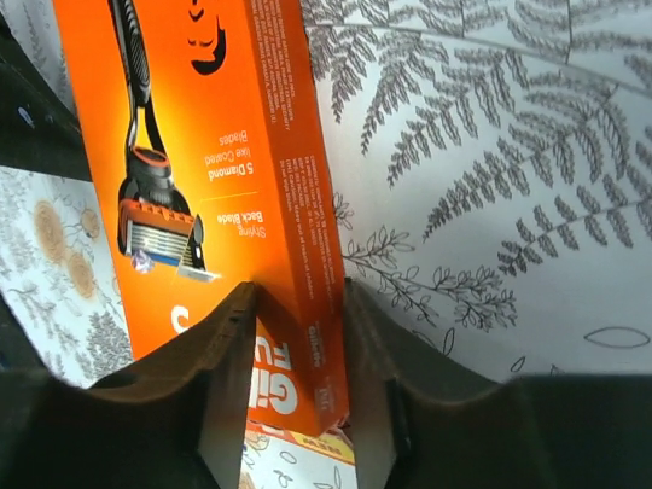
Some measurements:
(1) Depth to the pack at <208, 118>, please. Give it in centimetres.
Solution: 14.3 cm
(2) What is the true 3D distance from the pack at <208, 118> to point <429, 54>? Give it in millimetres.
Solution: 67 mm
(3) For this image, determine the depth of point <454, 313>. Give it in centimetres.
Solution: 13.4 cm
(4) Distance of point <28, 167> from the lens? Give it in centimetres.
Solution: 22.4 cm
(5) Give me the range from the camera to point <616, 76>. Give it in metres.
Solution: 0.099 m
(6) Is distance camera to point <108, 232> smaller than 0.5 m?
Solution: yes
